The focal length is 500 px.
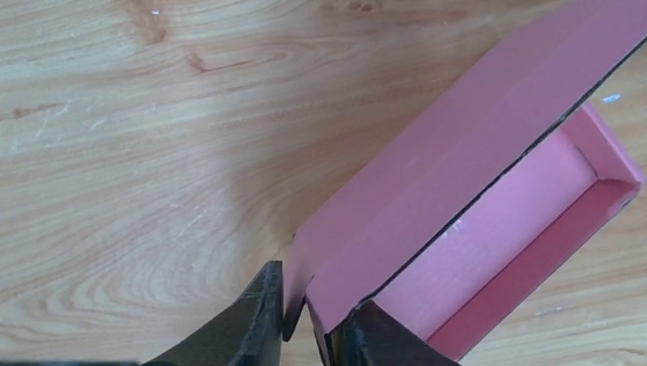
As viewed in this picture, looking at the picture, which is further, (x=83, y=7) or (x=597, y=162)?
(x=597, y=162)

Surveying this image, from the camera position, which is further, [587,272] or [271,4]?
[587,272]

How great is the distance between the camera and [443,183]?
0.105 m

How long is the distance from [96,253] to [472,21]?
0.628 ft

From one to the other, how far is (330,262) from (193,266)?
124mm

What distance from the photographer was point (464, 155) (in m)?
0.107

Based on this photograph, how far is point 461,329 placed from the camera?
22.2cm

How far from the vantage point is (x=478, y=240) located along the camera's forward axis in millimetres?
226

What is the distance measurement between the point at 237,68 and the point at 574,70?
13.8cm

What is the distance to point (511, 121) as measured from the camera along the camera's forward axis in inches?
4.31

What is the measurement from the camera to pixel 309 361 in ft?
0.734

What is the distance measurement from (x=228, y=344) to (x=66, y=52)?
0.559 ft

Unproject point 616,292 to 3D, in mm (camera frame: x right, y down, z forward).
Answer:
(141, 53, 240)

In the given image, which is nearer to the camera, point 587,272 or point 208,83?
point 208,83

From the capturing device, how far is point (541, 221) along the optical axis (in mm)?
230

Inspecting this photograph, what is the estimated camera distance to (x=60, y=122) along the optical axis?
206mm

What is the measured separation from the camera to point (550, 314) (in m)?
0.236

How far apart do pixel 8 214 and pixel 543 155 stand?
0.768 ft

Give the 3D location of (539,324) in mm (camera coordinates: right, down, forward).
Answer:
(103, 67, 236)

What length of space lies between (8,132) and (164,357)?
6.71 inches

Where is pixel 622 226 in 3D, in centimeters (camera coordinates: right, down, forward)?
(14.1, 2.1, 23.8)
